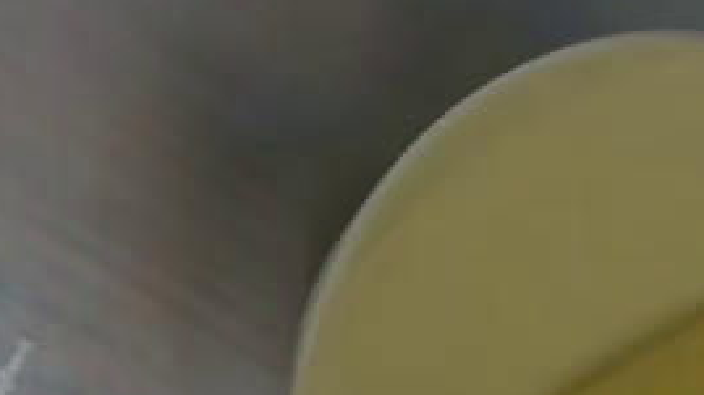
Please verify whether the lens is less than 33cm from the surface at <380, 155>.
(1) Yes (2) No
1
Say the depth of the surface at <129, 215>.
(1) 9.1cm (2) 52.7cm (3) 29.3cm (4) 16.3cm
4
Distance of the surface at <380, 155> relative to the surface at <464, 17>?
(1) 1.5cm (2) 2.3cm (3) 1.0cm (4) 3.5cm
4
